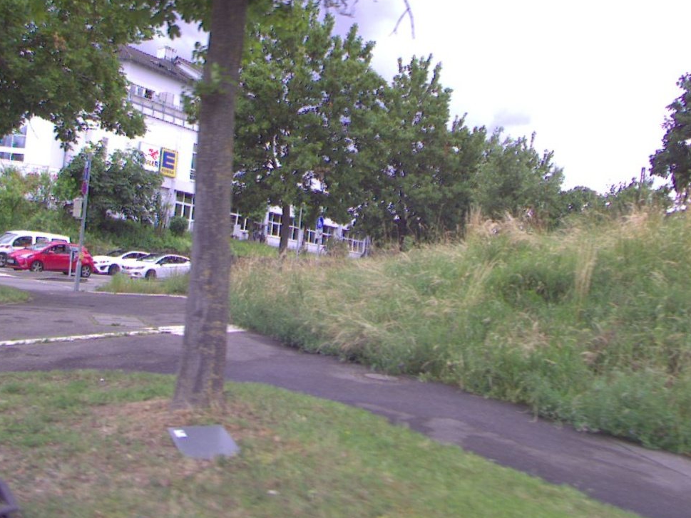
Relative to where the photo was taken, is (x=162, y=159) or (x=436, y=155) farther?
(x=162, y=159)

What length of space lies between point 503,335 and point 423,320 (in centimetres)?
158

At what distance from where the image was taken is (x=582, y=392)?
8.18m

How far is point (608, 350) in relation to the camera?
9327 millimetres

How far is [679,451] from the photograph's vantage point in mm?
6760

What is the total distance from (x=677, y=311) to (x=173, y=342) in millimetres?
7194

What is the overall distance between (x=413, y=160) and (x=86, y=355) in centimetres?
3616

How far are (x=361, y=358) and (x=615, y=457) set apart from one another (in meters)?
4.73

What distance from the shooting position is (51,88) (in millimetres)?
13584

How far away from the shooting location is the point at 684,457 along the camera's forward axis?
21.6ft

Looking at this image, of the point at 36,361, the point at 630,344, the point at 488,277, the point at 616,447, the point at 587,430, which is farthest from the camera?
the point at 488,277

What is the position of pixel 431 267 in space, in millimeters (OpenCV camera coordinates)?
(1660, 163, 13807)

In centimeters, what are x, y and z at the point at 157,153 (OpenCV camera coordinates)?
(-1445, -777, 5391)

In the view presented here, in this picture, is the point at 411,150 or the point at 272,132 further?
the point at 411,150

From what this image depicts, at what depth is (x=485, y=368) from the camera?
29.6ft

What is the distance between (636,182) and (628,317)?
6463 cm

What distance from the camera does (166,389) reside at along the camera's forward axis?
6.68 meters

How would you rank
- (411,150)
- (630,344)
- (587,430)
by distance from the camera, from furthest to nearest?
(411,150), (630,344), (587,430)

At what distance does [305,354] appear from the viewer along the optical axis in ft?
35.4

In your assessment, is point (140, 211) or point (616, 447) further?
point (140, 211)

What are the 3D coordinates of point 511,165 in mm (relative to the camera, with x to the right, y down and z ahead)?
(4931, -2658, 21207)

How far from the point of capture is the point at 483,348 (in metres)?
10.3

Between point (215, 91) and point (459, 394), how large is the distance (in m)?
4.84
